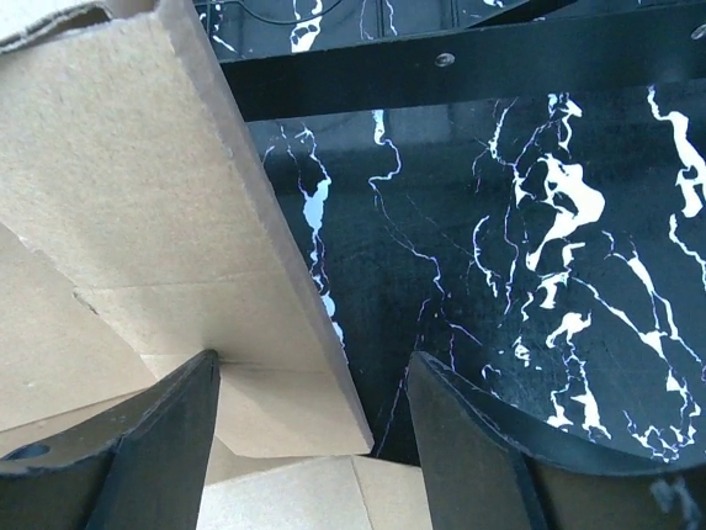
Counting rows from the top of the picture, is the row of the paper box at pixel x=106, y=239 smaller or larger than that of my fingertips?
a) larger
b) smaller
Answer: b
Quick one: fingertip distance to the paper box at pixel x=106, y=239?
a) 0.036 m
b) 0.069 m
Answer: b
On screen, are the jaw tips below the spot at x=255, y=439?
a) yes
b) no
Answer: b
